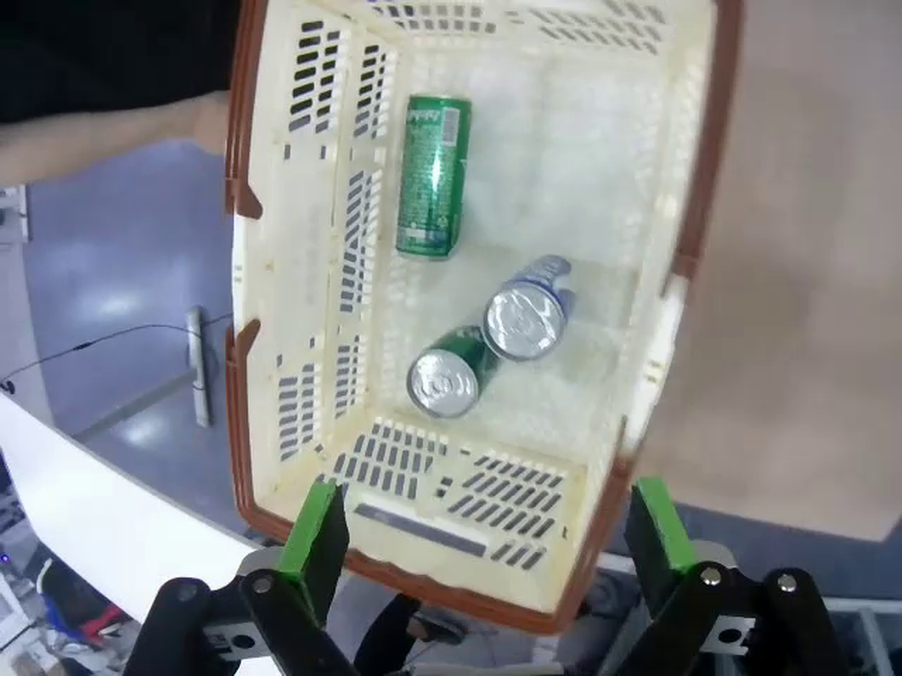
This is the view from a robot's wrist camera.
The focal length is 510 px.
width of the green can seen at <430, 175> = 49 millimeters
depth of the green can seen at <430, 175> = 376 millimeters
line length the basket seen at <317, 254> to the green can seen at <430, 175> = 104 millimeters
